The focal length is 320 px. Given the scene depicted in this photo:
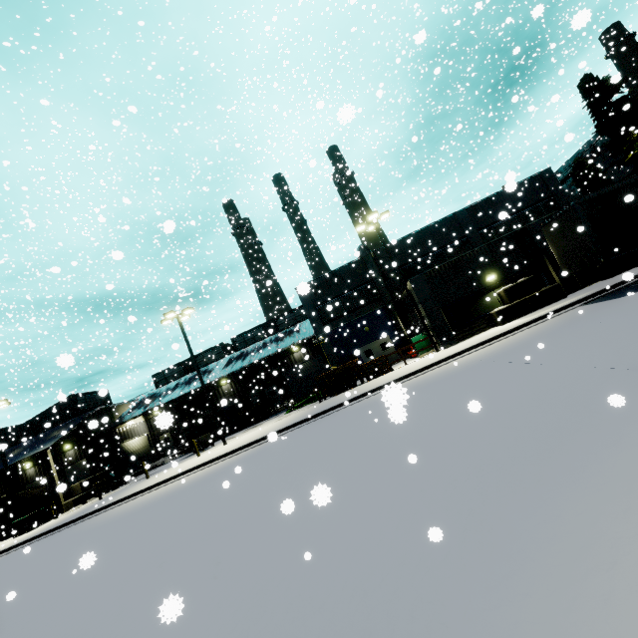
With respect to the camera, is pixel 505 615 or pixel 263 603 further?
pixel 263 603

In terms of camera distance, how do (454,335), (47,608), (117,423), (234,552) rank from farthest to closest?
1. (117,423)
2. (454,335)
3. (47,608)
4. (234,552)

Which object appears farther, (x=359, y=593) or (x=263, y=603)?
(x=263, y=603)

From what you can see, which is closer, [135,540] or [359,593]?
[359,593]

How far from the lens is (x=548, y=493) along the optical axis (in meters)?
3.25

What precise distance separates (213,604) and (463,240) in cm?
3049

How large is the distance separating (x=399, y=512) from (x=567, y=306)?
52.2ft

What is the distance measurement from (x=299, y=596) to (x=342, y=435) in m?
6.87

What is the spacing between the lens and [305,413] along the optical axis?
19.1m

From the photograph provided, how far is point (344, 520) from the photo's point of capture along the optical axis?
459cm

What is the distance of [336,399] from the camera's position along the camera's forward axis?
19.2m

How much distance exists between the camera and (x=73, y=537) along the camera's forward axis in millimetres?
13516

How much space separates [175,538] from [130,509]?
367 inches

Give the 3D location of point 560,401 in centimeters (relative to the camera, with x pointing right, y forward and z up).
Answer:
(409, 539, -139)

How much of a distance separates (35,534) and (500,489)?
25540mm

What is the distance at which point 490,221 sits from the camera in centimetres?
2845

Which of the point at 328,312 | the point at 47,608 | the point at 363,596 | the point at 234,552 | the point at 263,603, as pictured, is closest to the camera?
the point at 363,596

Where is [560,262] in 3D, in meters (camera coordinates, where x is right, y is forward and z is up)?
(11.33, 14.95, 2.64)

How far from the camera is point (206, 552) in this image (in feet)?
18.6

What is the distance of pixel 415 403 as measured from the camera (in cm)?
1012

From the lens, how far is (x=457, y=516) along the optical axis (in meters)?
3.55

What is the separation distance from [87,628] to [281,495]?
352cm

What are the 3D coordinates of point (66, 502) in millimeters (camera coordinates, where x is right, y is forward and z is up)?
(-20733, 26172, -15090)
